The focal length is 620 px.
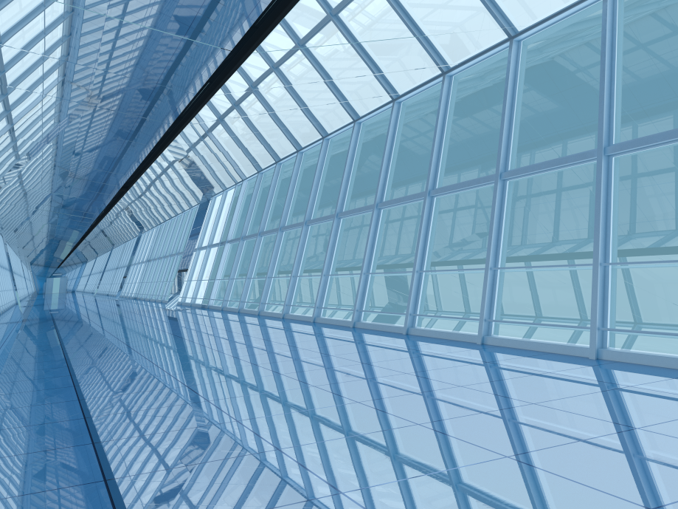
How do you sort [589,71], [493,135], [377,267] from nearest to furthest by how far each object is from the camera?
[377,267], [493,135], [589,71]

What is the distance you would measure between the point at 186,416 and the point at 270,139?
33.2ft

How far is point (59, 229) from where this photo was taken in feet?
111

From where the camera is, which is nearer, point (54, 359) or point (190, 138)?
point (54, 359)

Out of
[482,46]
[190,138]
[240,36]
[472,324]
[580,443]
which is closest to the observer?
[580,443]

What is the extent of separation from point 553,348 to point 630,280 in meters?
47.1

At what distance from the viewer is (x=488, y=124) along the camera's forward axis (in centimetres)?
4612

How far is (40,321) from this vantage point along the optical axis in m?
21.3

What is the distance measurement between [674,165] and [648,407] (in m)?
54.8

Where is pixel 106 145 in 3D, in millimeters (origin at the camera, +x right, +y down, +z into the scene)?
(-4825, -2181, 12960)

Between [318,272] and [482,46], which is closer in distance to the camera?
[482,46]

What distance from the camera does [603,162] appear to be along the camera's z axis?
7.44 m

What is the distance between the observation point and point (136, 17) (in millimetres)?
6429

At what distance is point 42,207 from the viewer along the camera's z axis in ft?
82.5

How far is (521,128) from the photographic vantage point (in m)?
47.8

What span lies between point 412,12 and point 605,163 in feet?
9.65

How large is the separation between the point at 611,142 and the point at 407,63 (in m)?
3.60

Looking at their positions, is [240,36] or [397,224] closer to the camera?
[240,36]

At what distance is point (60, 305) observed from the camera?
122 ft

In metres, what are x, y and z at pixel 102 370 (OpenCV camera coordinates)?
(-2.96, 1.37, 8.68)

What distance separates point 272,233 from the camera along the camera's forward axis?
19201 mm

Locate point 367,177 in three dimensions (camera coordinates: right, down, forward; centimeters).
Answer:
(169, -450, 3820)

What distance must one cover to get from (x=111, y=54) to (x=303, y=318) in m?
8.65
